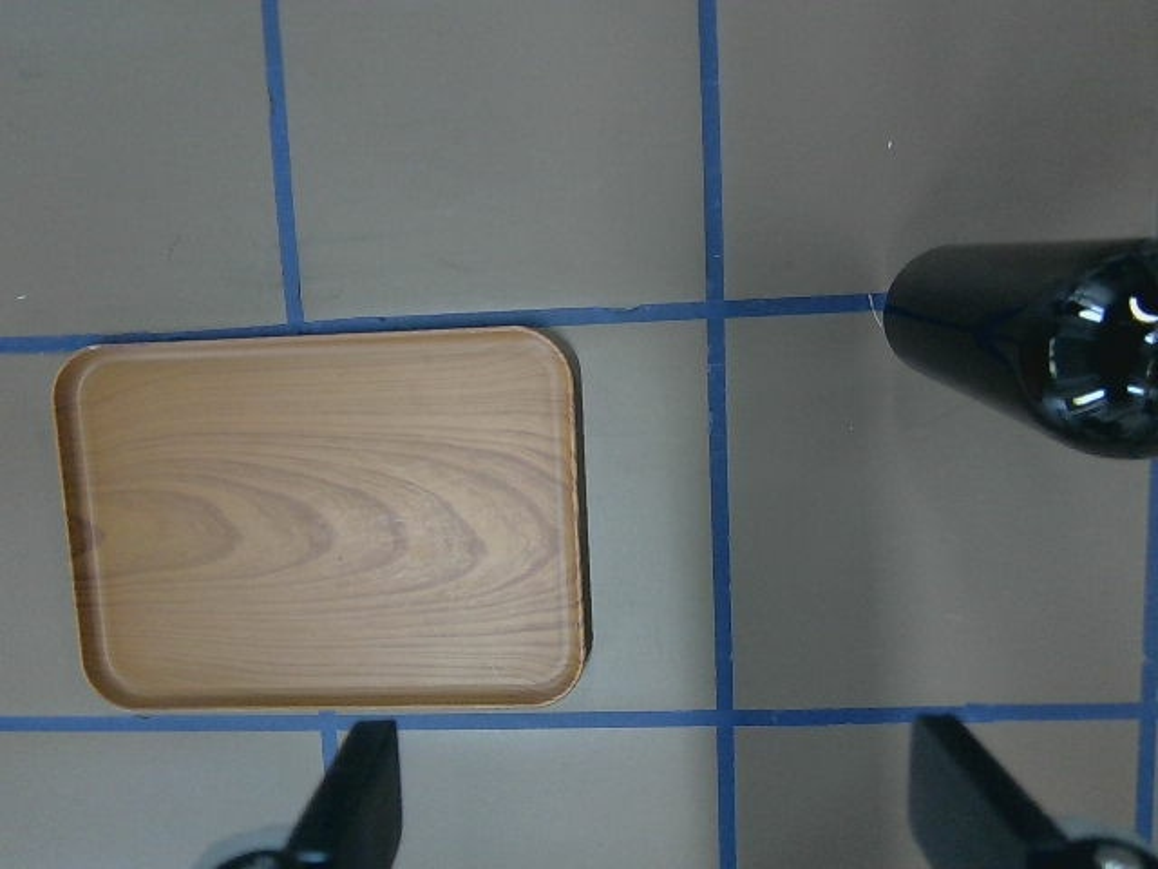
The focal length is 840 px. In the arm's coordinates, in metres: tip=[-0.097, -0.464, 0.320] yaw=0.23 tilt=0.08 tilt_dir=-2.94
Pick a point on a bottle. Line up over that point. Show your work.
Bottle: pixel (1043, 330)
Where the gripper would land: (650, 477)
Error right in the picture ≈ 0.132 m
Error up in the picture ≈ 0.079 m
Picture right, in the arm's axes = (cos(yaw), sin(yaw)) = (cos(0.23), sin(0.23)) = (0.974, 0.228)
Picture up, in the arm's axes = (-sin(yaw), cos(yaw)) = (-0.228, 0.974)
Move = error right × picture right + error up × picture up = 0.132 × (0.974, 0.228) + 0.079 × (-0.228, 0.974) = (0.111, 0.107) m
Goal = tip + move = (-0.097, -0.464) + (0.111, 0.107) = (0.014, -0.357) m
Length of the move = √(0.111² + 0.107²) = 0.154 m
Already lined up (within 0.02 m)? 0.154 ≥ 0.02, so no
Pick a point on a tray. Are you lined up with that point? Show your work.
Tray: pixel (322, 524)
Where the gripper would land: (650, 477)
Error right in the picture ≈ -0.195 m
Error up in the picture ≈ -0.028 m
Picture right, in the arm's axes = (cos(yaw), sin(yaw)) = (cos(0.23), sin(0.23)) = (0.974, 0.228)
Picture up, in the arm's axes = (-sin(yaw), cos(yaw)) = (-0.228, 0.974)
Move = error right × picture right + error up × picture up = -0.195 × (0.974, 0.228) + (-0.028) × (-0.228, 0.974) = (-0.184, -0.072) m
Goal = tip + move = (-0.097, -0.464) + (-0.184, -0.072) = (-0.281, -0.536) m
Length of the move = √((-0.184)² + (-0.072)²) = 0.198 m
Lined up (within 0.02 m)? 0.198 ≥ 0.02, so no
